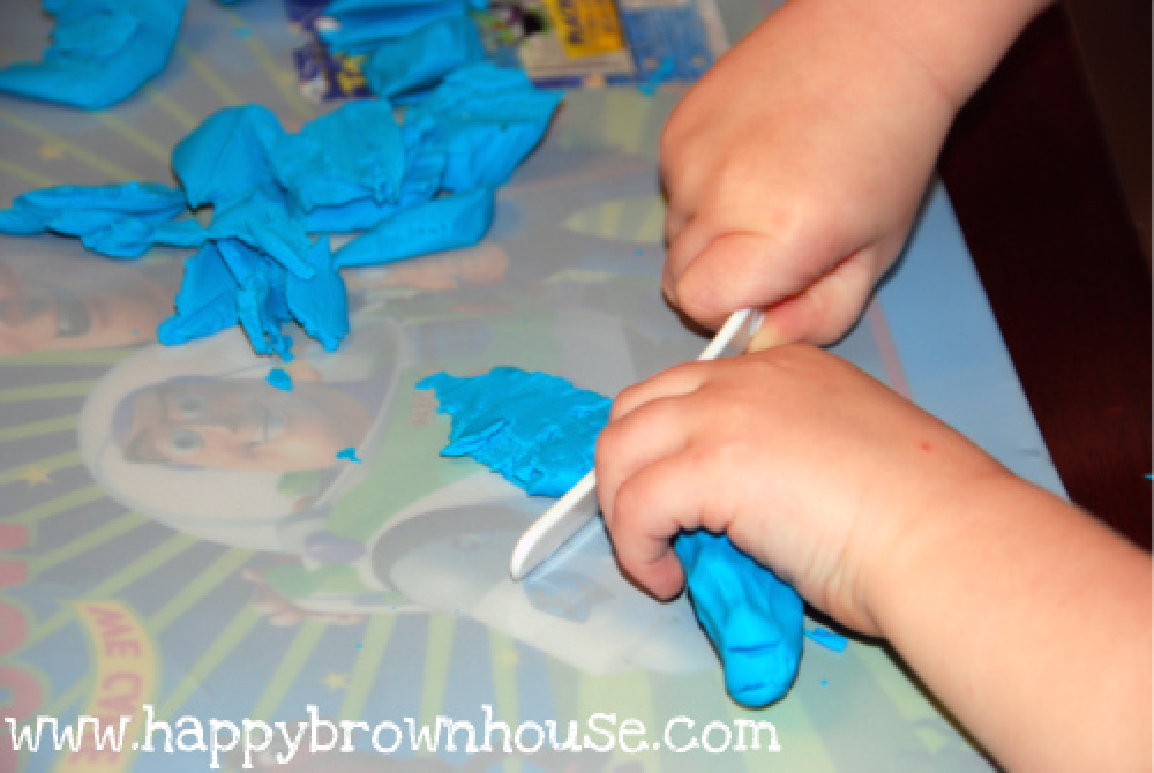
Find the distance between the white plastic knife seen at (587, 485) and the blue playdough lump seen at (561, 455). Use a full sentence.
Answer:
The vector from the white plastic knife seen at (587, 485) to the blue playdough lump seen at (561, 455) has a length of 2.1 centimetres.
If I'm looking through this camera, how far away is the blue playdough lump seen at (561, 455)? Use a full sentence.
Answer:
The camera's distance to the blue playdough lump seen at (561, 455) comes out to 42.5 centimetres.
